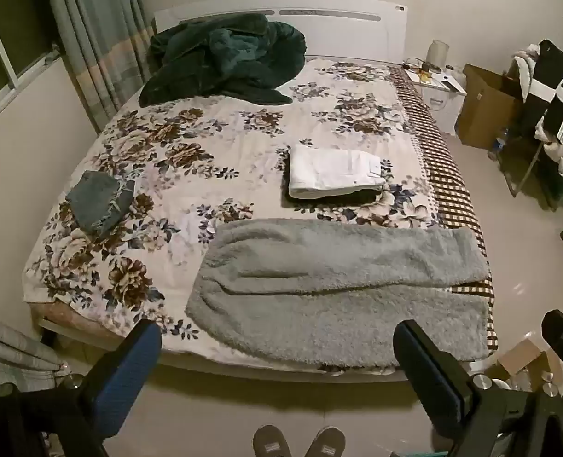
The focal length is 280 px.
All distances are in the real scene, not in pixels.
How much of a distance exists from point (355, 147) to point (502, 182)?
154.9 cm

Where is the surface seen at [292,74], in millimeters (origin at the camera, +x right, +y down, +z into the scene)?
(69, -913, 1490)

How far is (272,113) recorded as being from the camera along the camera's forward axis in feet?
4.044

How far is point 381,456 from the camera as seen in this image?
2.635 ft

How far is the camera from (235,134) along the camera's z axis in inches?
44.57

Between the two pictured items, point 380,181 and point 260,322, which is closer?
point 260,322

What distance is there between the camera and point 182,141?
1.123 meters

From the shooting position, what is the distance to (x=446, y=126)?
1.830 m

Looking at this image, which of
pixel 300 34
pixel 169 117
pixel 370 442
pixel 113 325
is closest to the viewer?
pixel 113 325

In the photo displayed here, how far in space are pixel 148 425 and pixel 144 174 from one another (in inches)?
42.43

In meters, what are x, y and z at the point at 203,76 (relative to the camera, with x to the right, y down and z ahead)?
(-0.400, -0.793, 1.272)

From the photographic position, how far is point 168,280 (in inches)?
30.64

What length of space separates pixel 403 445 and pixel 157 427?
103.9cm

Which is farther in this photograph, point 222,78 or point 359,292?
point 222,78

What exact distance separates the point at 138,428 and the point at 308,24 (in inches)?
99.48

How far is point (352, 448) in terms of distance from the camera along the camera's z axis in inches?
33.05

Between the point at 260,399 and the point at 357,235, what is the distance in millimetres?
754

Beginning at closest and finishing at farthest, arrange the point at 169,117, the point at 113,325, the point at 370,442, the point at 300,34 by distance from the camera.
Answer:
1. the point at 113,325
2. the point at 370,442
3. the point at 169,117
4. the point at 300,34

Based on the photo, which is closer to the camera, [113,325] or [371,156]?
[113,325]

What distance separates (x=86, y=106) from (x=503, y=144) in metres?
3.009

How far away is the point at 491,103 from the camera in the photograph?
4.956ft

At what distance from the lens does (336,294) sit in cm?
74.6

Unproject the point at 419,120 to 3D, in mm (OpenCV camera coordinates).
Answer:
(684, -539, 1210)
